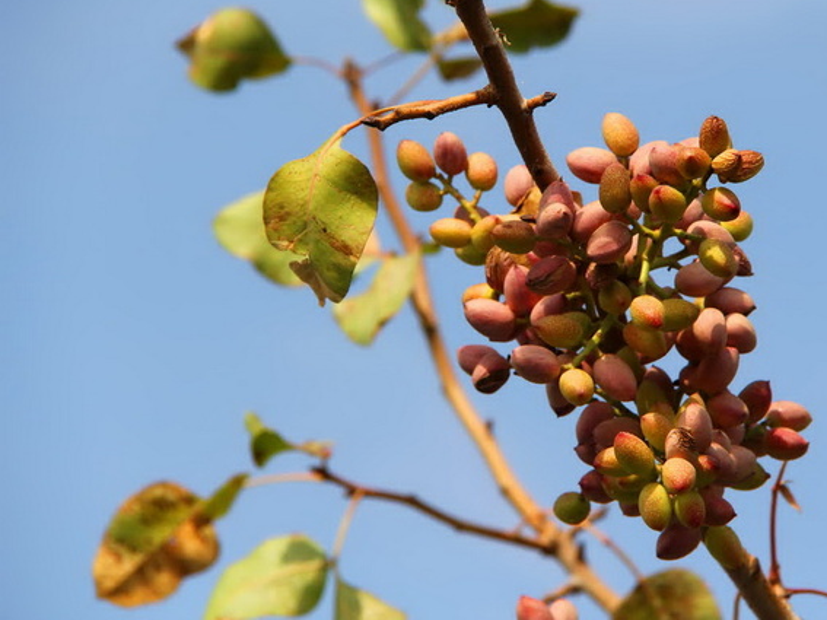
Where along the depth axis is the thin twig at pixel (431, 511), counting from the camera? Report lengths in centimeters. Roughly 84.2 centimeters from the viewpoint.
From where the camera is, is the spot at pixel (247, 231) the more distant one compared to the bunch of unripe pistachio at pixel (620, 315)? yes
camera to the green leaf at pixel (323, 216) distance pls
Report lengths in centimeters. Roughly 61.0 centimeters from the viewpoint.
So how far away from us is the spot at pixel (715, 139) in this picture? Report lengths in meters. Around 0.598 meters.
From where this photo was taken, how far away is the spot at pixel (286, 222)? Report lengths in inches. I'd say 24.1 inches.
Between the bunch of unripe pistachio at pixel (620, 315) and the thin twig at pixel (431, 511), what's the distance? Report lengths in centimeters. I get 26.4 centimeters.
